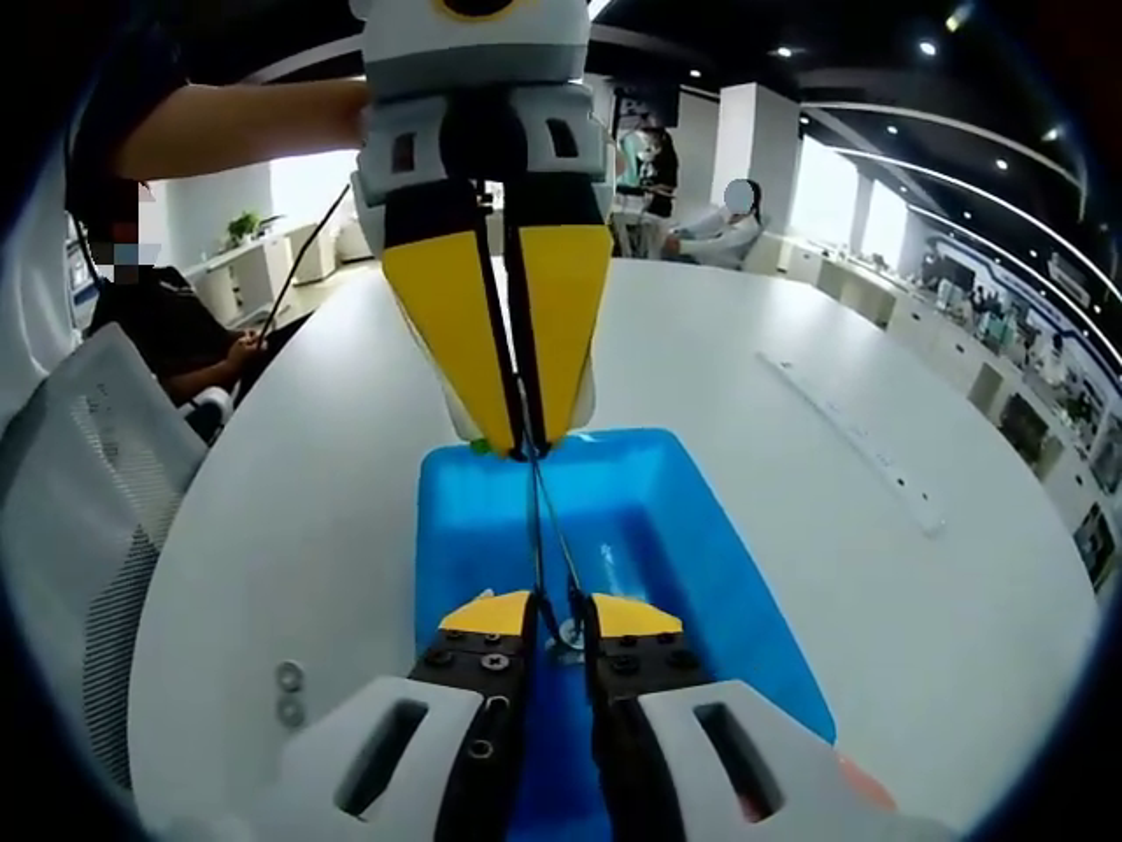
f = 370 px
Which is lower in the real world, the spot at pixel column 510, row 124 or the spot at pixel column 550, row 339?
It's the spot at pixel column 550, row 339.
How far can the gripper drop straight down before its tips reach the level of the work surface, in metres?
The tips are 0.037 m up.
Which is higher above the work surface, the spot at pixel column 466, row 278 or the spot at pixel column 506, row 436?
The spot at pixel column 466, row 278 is higher.
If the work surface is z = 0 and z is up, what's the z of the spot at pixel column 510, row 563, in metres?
Its height is 0.000 m.
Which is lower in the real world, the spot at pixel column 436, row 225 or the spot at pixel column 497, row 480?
It's the spot at pixel column 497, row 480.
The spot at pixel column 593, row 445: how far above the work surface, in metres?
Its height is 0.048 m.
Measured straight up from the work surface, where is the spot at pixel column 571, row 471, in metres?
Its height is 0.034 m.
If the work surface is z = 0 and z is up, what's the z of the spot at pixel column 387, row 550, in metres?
It's 0.000 m up.
